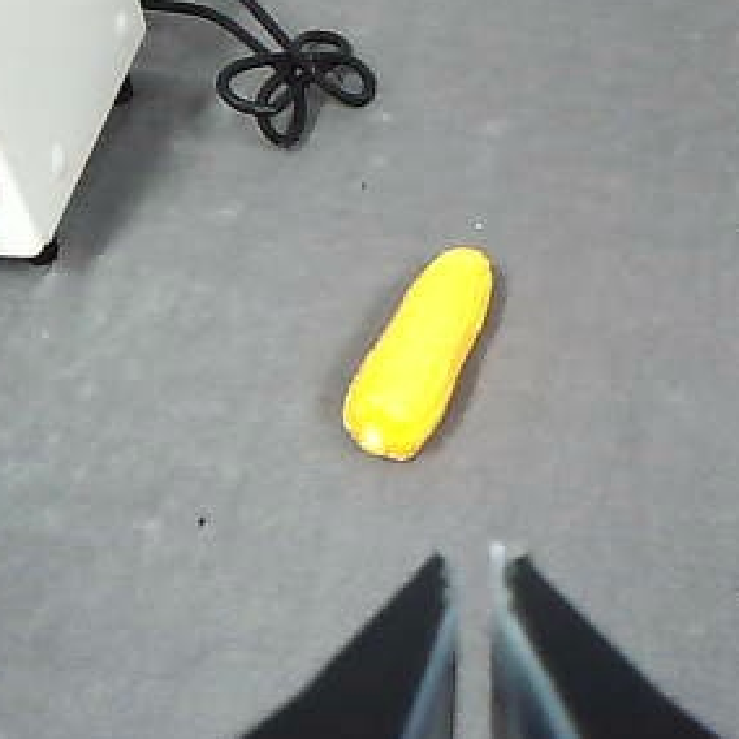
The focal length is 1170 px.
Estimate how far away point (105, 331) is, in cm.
61.1
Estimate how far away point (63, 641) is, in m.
0.499
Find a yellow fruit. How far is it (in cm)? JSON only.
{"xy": [420, 352], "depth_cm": 55.2}
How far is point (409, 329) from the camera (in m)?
0.560
